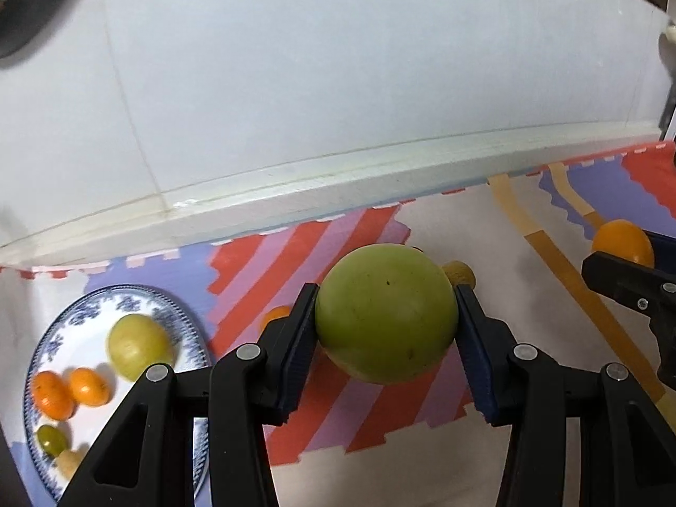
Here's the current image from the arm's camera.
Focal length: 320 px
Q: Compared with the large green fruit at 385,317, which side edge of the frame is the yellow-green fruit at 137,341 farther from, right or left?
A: Right
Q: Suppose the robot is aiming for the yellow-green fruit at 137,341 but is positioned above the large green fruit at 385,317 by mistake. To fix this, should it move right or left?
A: Left
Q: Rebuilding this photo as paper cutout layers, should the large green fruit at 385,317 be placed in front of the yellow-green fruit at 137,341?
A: Yes
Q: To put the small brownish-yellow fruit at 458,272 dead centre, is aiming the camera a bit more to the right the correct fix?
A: Yes
